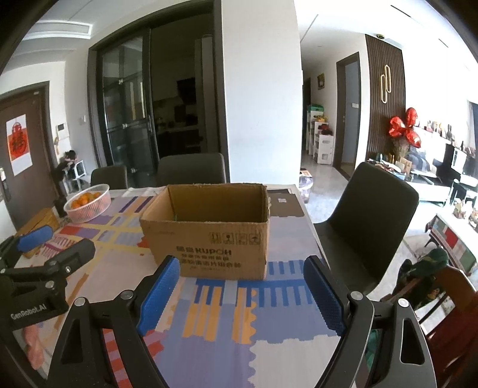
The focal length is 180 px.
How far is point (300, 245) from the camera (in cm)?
43.7
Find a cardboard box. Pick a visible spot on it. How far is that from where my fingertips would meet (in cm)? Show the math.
Where the fingertips would meet: at (243, 256), depth ≈ 12.9 cm
Cardboard box: at (214, 228), depth ≈ 28.4 cm
Forward = object depth - fingertip depth = 28.4 - 12.9 = 15.5 cm
Right of the fingertips ≈ -4.3 cm
Down from the fingertips ≈ -0.1 cm
Distance = sqrt(forward^2 + right^2 + down^2) = sqrt(15.5^2 + (-4.3)^2 + (-0.1)^2) = 16.1 cm
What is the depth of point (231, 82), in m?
1.17
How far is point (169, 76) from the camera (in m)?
1.76
